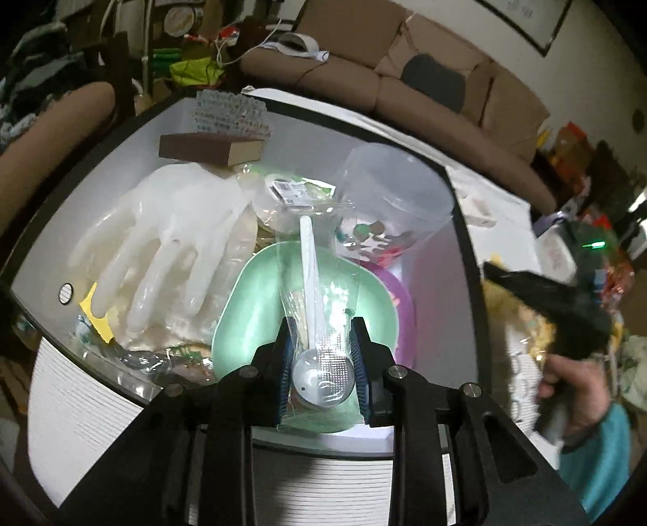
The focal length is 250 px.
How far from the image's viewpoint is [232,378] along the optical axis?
0.244 ft

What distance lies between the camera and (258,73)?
2.634 feet

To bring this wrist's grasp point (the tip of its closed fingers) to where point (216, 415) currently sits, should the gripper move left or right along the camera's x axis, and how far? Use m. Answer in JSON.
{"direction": "left", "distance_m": 0.030}

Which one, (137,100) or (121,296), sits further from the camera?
(137,100)

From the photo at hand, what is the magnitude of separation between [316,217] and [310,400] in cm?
11.1

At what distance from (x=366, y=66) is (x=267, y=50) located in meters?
0.608

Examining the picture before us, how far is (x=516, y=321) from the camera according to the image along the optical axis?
288mm

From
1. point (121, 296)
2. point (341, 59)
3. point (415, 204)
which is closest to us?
point (121, 296)

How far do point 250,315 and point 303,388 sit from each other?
0.241 ft

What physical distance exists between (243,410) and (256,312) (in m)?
0.105

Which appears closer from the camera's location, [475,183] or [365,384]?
[365,384]

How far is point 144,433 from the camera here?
0.045 m

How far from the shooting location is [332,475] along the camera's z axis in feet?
0.515

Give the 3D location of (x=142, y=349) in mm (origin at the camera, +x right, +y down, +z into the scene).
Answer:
(-139, 68, 147)

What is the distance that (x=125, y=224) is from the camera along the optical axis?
0.396 ft

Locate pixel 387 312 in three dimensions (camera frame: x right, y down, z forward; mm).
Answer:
(54, 43, 197)

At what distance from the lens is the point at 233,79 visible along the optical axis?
34.80 inches

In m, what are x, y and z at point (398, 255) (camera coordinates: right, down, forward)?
(0.078, -0.006, 0.246)

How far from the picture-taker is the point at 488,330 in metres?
0.143

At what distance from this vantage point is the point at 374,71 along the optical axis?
1.073m

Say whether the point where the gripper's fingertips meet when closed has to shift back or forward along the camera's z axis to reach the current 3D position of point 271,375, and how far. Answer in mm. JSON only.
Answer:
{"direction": "back", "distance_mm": 51}

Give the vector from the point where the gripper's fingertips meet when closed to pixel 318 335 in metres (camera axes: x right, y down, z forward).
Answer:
(-0.002, 0.002, -0.010)

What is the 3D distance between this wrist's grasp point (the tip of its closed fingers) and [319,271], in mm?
31

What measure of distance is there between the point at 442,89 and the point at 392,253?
4.430ft

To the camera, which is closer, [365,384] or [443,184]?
[365,384]

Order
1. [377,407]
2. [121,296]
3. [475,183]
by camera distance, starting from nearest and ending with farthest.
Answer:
[377,407] < [121,296] < [475,183]

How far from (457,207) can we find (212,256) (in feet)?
0.714
